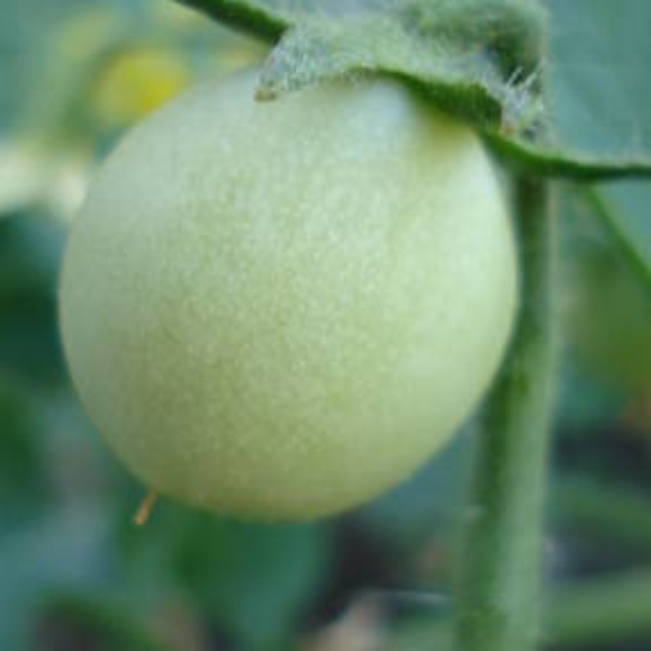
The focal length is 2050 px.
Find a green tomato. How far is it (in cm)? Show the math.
Location: (285, 294)
Edge pixels: (91, 417), (493, 172)
Span in pixels = sqrt((493 - 91)^2 + (417 - 172)^2) = 471 px
True span: about 2.4 cm
Distance from the camera = focal length * true span / span in pixels = 2050 * 2.4 / 471 = 10.4 cm
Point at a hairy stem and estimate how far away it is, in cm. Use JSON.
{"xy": [498, 586], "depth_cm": 11.4}
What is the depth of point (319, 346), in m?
0.10
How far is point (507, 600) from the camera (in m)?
0.11
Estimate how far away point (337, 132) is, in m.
0.10
